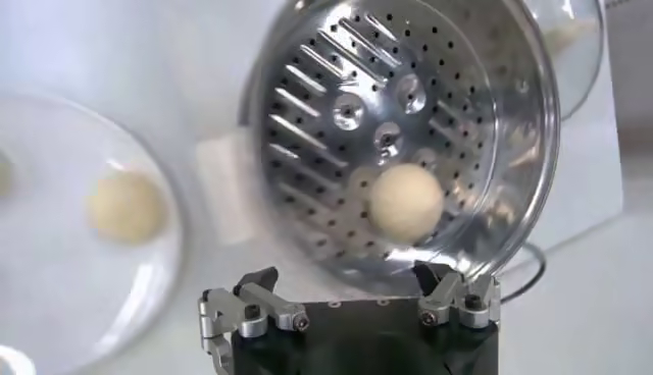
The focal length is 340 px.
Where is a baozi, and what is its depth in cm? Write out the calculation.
Pixel: (405, 201)
Edges: (371, 185), (439, 219)
Size in pixels = √((439 - 371)² + (219 - 185)²) = 76 px
True size ≈ 7.4 cm
Distance from the camera = focal length · true size / size in pixels = 340 · 7.4 / 76 = 33.1 cm
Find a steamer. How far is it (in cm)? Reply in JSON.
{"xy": [337, 112], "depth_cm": 32.9}
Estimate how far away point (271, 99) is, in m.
0.306
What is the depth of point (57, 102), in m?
0.365
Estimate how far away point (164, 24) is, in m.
0.398
